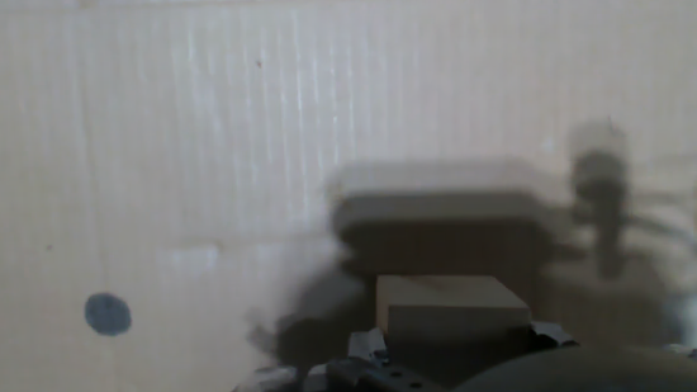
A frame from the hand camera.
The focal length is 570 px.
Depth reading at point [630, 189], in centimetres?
Around 28.0cm
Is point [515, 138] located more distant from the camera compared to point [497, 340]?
Yes
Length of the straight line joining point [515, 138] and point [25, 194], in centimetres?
Around 23.1cm
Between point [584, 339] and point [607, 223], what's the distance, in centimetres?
Around 5.9cm
